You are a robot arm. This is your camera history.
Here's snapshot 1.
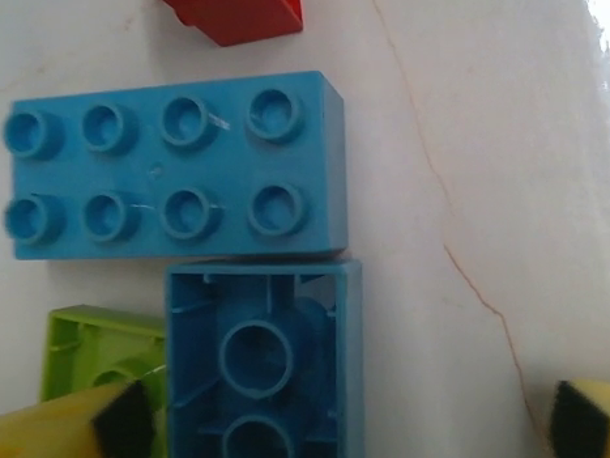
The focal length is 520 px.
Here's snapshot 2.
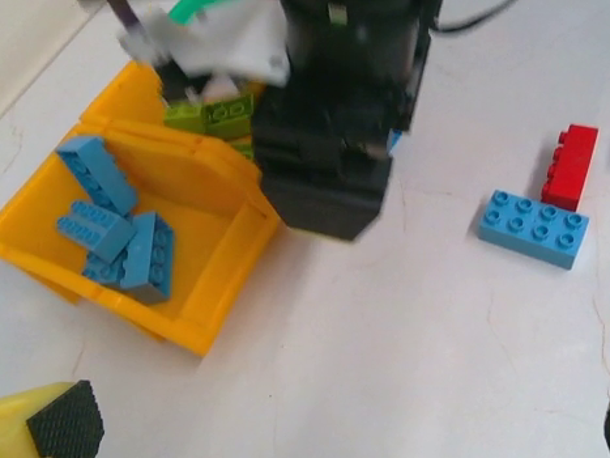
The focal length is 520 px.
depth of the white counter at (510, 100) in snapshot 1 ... 0.096 m
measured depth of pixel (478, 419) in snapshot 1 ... 0.098 m
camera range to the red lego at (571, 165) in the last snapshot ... 0.328 m
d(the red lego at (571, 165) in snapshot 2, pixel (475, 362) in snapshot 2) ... 0.145 m
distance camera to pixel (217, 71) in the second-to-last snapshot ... 0.113 m
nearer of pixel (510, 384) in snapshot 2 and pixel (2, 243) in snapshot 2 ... Pixel (510, 384) in snapshot 2
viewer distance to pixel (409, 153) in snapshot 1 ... 0.102 m
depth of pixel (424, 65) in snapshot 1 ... 0.101 m
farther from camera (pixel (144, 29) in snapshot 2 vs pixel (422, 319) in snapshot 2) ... Pixel (422, 319) in snapshot 2
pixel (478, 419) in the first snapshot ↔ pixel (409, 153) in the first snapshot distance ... 0.054 m
